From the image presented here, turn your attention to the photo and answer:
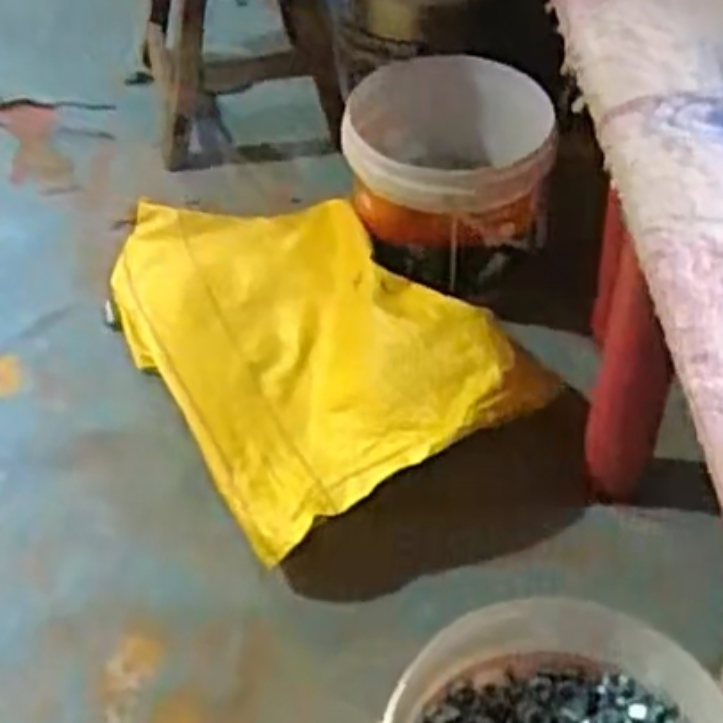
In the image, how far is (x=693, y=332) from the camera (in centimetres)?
40.4

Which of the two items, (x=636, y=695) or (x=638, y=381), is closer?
(x=636, y=695)

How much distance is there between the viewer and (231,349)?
3.414ft

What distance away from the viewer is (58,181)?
49.99 inches

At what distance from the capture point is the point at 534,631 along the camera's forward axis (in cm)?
69.8

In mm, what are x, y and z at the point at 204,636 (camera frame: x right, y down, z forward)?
(-128, 221, 879)

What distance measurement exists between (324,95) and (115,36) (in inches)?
13.82

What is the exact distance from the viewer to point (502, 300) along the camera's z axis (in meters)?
1.128

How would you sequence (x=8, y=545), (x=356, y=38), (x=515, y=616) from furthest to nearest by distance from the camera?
(x=356, y=38) → (x=8, y=545) → (x=515, y=616)

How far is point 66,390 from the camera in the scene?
1.051 meters

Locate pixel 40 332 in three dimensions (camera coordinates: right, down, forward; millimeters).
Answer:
(-338, -31, 1116)

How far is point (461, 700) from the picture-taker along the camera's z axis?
0.710 metres

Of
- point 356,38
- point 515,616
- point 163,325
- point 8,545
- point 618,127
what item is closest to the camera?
point 618,127

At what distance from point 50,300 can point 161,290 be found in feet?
0.470

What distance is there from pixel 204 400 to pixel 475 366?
0.864 ft

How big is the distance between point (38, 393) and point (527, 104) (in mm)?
562

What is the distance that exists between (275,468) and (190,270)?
27.4 centimetres

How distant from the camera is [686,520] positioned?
3.062ft

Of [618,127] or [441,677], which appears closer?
[618,127]

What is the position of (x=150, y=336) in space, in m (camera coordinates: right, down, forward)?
(-0.206, -0.025, 1.041)

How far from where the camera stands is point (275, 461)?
3.053 feet

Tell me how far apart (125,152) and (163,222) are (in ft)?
0.667

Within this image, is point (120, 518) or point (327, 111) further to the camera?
point (327, 111)
